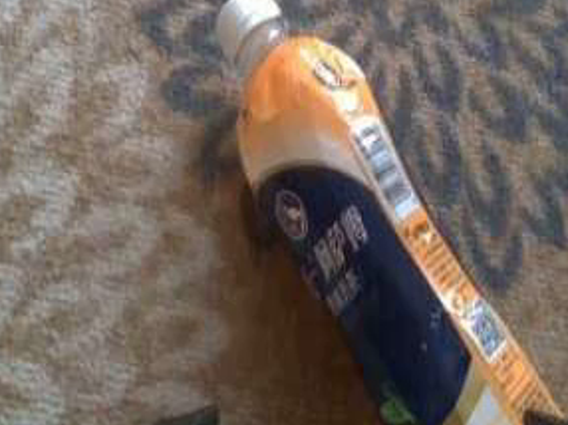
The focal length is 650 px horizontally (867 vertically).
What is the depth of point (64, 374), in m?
0.280
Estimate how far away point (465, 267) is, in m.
0.319
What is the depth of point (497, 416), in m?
0.253
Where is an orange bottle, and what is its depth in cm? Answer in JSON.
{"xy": [384, 302], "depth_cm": 25.8}
